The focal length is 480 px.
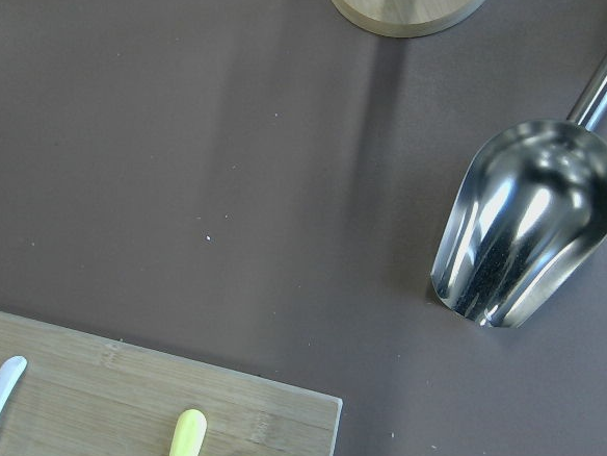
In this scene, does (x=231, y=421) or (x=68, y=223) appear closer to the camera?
(x=231, y=421)

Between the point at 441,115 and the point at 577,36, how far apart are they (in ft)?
0.395

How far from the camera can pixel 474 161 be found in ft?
1.096

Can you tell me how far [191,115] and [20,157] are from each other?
0.565 ft

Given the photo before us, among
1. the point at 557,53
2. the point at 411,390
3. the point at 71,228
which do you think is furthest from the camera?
the point at 71,228

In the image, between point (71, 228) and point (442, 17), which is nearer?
point (442, 17)

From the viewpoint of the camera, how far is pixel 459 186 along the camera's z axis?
33.8cm

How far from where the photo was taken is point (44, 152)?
441 mm

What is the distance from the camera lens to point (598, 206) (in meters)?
0.317

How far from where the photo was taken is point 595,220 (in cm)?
31.8

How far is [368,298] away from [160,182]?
203 mm

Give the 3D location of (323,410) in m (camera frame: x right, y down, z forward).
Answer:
(0.014, 0.131, 0.348)

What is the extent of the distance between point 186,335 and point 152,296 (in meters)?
0.045

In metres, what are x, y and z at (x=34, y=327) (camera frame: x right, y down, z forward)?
(-0.223, 0.083, 0.396)

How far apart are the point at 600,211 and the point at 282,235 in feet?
0.733

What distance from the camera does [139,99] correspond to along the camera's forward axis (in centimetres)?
43.4

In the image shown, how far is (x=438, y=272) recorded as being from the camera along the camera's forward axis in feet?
1.130

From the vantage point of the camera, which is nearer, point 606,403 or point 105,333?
point 606,403

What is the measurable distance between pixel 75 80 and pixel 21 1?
0.118 meters

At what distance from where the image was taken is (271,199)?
0.396 meters

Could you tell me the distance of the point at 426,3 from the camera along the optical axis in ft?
1.283

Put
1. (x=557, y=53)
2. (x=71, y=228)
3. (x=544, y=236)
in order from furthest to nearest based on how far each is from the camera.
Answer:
1. (x=71, y=228)
2. (x=557, y=53)
3. (x=544, y=236)

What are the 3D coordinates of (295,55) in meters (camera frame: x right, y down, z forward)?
(-0.007, -0.149, 0.414)
